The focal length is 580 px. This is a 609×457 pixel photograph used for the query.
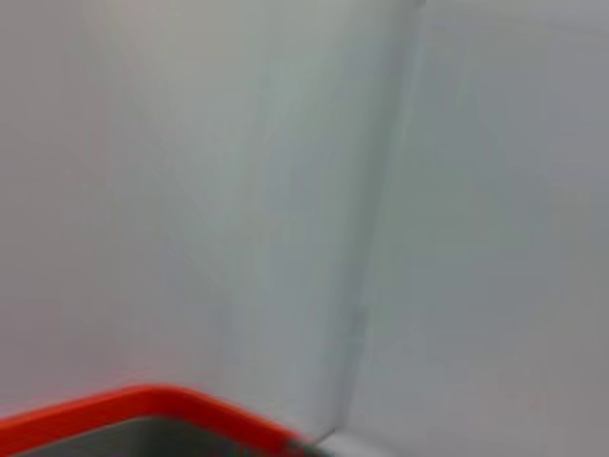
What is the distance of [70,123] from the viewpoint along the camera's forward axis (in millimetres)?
405

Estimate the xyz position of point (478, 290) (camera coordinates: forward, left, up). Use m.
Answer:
(0.821, -0.254, -0.083)

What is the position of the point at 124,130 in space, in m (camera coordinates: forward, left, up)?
(0.448, 0.133, 0.078)

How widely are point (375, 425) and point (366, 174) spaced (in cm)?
38.3

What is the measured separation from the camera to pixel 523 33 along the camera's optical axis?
719 millimetres

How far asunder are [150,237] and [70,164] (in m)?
0.105

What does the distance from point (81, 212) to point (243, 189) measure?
206 millimetres

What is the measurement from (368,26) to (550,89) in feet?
0.771

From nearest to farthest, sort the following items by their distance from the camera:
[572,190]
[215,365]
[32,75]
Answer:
[32,75] → [215,365] → [572,190]

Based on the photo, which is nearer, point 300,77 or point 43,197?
point 43,197

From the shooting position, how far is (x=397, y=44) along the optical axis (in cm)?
73.4

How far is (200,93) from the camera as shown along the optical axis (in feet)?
1.692

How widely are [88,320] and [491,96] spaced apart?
0.552 m

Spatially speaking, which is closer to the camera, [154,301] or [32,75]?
[32,75]

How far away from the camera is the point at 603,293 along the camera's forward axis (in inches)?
29.75

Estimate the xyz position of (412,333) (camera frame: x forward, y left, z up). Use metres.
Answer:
(0.862, -0.170, -0.151)

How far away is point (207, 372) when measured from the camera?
61.1 centimetres

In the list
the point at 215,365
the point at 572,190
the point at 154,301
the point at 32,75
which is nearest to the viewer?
the point at 32,75

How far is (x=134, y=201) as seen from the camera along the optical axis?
47.1 cm

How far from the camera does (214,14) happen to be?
1.675 ft

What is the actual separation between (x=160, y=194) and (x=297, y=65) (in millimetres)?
243

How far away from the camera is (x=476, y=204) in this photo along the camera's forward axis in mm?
792

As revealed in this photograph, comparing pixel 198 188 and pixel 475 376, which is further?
pixel 475 376
